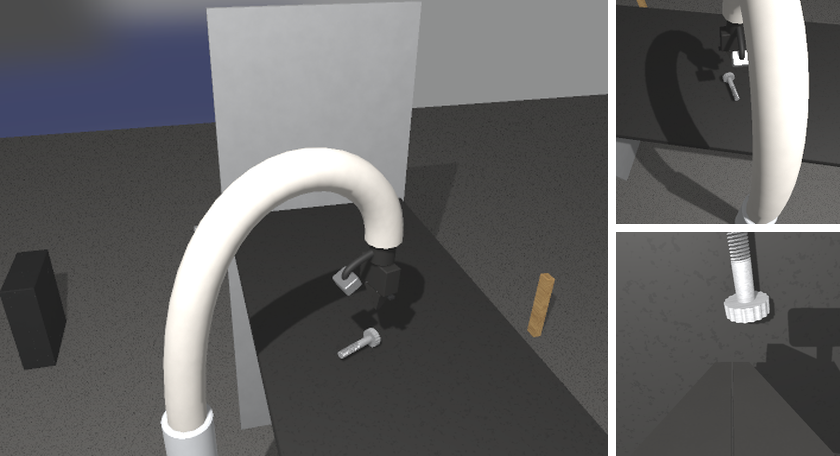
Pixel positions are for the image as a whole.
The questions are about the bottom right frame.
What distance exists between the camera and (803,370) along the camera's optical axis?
249mm

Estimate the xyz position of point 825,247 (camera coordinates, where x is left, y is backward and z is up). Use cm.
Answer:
(-8.3, -17.3, 8.1)

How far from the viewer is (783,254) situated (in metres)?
0.176

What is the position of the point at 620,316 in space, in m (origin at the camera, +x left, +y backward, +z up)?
(0.103, -0.206, 0.026)

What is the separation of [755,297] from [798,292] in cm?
4.6

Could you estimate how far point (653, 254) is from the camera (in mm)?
174

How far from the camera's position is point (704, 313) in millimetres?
206

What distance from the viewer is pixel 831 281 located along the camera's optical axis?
189 millimetres

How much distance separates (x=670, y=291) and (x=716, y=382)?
13.5 centimetres

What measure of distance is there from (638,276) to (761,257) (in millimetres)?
108

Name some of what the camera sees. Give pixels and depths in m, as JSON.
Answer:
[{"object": "bolt", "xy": [741, 263], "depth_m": 0.154}]

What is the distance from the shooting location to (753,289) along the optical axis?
169 millimetres

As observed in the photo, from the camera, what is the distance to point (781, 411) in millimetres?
68

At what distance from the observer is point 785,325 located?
0.705ft
